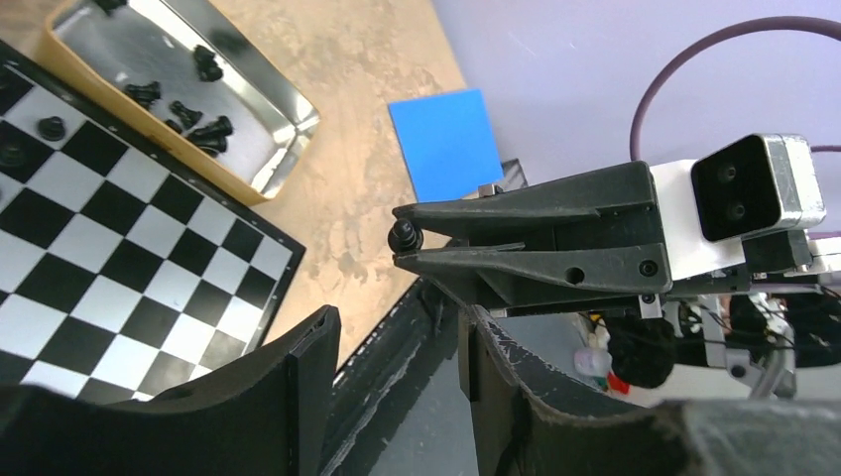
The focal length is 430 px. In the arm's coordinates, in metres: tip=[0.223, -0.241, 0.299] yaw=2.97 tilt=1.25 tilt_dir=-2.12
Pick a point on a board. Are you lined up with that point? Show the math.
Board: pixel (147, 268)
Where the gripper would land if lowered straight down: (147, 332)
Offset right in the picture ≈ -0.008 m
Offset up in the picture ≈ 0.048 m
Picture right, in the arm's axes = (cos(yaw), sin(yaw)) = (cos(2.97), sin(2.97)) = (-0.985, 0.171)
Picture up, in the arm's axes = (-sin(yaw), cos(yaw)) = (-0.171, -0.985)
Move = offset right · picture right + offset up · picture up = -0.008 · (-0.985, 0.171) + 0.048 · (-0.171, -0.985) = (0.000, -0.049) m
New position = tip + move = (0.223, -0.241) + (0.000, -0.049) = (0.223, -0.290) m
Length of the move = √(0.000² + (-0.049)²) = 0.049 m
Lined up (within 0.02 m)? 0.049 ≥ 0.02, so no
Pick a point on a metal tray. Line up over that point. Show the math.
Metal tray: pixel (135, 44)
Where the gripper would land if lowered straight down: (147, 332)
Offset right in the picture ≈ -0.044 m
Offset up in the picture ≈ 0.232 m
Picture right, in the arm's axes = (cos(yaw), sin(yaw)) = (cos(2.97), sin(2.97)) = (-0.985, 0.171)
Picture up, in the arm's axes = (-sin(yaw), cos(yaw)) = (-0.171, -0.985)
Move = offset right · picture right + offset up · picture up = -0.044 · (-0.985, 0.171) + 0.232 · (-0.171, -0.985) = (0.004, -0.236) m
New position = tip + move = (0.223, -0.241) + (0.004, -0.236) = (0.227, -0.477) m
Length of the move = √(0.004² + (-0.236)²) = 0.236 m
Lined up before the move (within 0.02 m)? 0.236 ≥ 0.02, so no
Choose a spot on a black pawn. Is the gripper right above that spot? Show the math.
Black pawn: pixel (51, 124)
Where the gripper would land if lowered straight down: (147, 332)
Offset right in the picture ≈ -0.082 m
Offset up in the picture ≈ 0.135 m
Picture right, in the arm's axes = (cos(yaw), sin(yaw)) = (cos(2.97), sin(2.97)) = (-0.985, 0.171)
Picture up, in the arm's axes = (-sin(yaw), cos(yaw)) = (-0.171, -0.985)
Move = offset right · picture right + offset up · picture up = -0.082 · (-0.985, 0.171) + 0.135 · (-0.171, -0.985) = (0.058, -0.147) m
New position = tip + move = (0.223, -0.241) + (0.058, -0.147) = (0.281, -0.388) m
Length of the move = √(0.058² + (-0.147)²) = 0.158 m
Lined up (within 0.02 m)? 0.158 ≥ 0.02, so no
